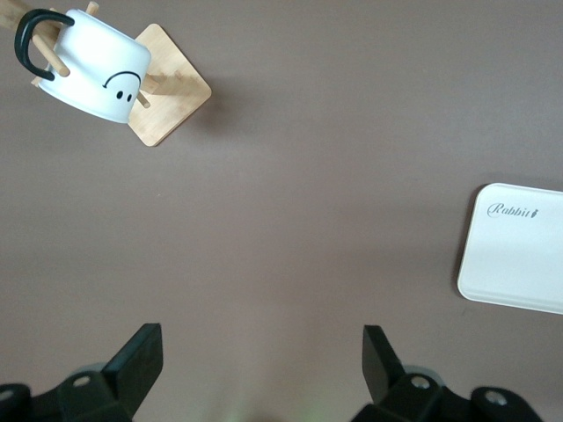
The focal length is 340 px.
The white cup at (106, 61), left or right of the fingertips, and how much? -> 17 centimetres to the left or so.
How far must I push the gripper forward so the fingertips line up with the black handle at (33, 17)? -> 17 centimetres or so.
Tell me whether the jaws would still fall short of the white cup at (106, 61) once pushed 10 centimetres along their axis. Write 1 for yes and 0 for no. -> 1
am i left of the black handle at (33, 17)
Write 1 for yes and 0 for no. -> 0
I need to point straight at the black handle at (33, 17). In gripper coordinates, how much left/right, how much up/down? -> It's 22 centimetres to the left and 23 centimetres up.
